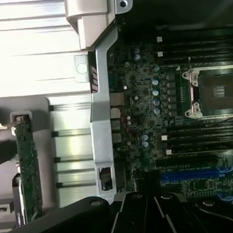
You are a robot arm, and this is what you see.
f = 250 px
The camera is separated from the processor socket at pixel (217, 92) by 34.0 cm.
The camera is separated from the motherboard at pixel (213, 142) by 34.4 cm.
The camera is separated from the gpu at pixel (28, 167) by 31.7 cm.
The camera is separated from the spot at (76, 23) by 21.5 cm.
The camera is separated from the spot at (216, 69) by 33.9 cm.
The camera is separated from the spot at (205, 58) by 33.8 cm.
